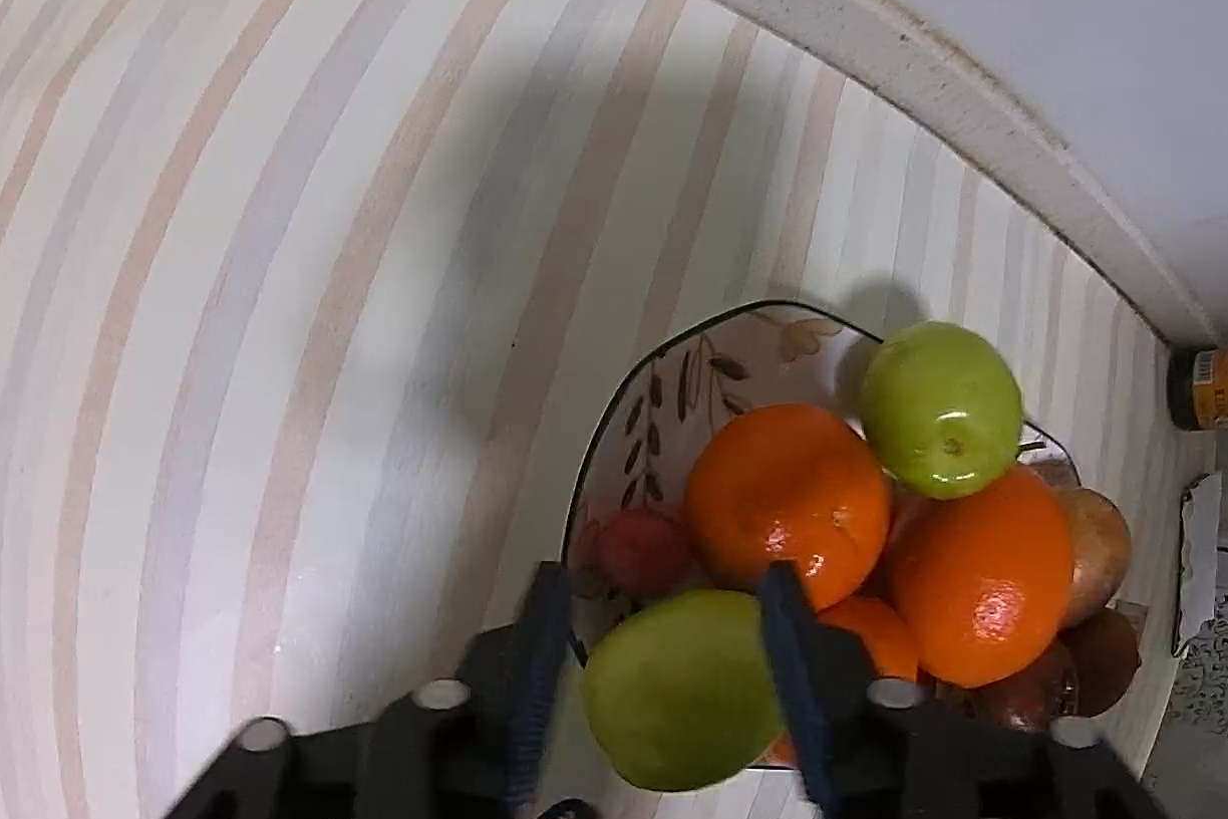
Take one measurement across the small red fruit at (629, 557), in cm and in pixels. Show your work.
Real size ≈ 2.7 cm
Opposite edges: (597, 567), (687, 540)
Apparent size = √((687 - 597)² + (567 - 540)²) = 94 px
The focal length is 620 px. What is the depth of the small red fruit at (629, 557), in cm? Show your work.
Depth = focal length · real size / apparent size = 620 · 2.7 / 94 = 17.8 cm
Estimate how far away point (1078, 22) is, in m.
0.169
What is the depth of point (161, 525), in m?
0.145
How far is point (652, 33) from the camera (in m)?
0.210
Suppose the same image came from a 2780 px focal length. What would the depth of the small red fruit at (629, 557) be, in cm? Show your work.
Depth = focal length · real size / apparent size = 2780 · 2.7 / 94 = 79.9 cm
